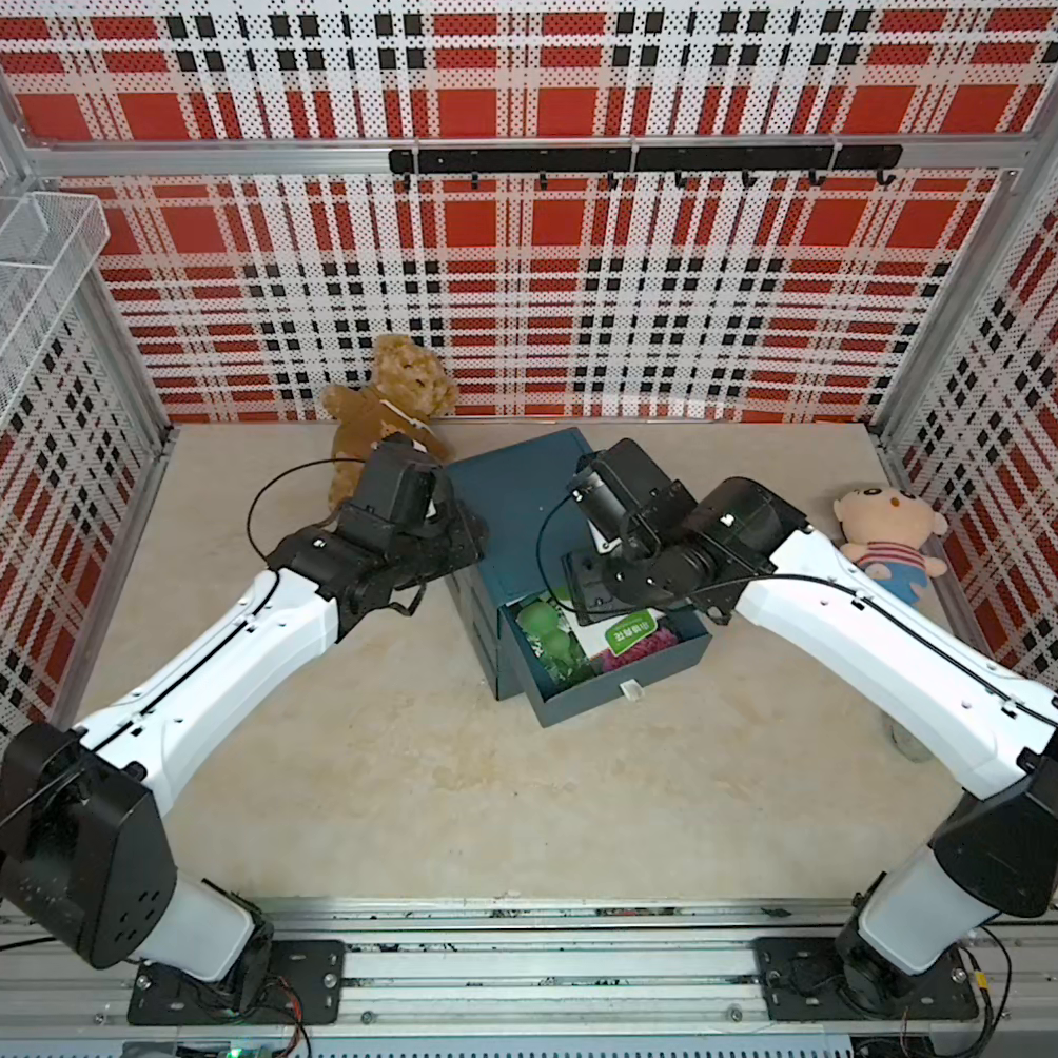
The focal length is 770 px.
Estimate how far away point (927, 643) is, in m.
0.461
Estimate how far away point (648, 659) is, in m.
0.735
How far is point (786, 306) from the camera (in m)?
1.124
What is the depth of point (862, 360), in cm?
119.7
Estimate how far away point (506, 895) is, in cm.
80.5
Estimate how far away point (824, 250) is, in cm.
104.6
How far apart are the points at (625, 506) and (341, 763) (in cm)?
52.3
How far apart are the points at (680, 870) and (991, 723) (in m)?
0.477
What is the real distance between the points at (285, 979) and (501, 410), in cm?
84.9
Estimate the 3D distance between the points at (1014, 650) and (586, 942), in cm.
66.6
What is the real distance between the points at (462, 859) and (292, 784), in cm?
21.6
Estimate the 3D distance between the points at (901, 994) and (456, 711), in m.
0.507
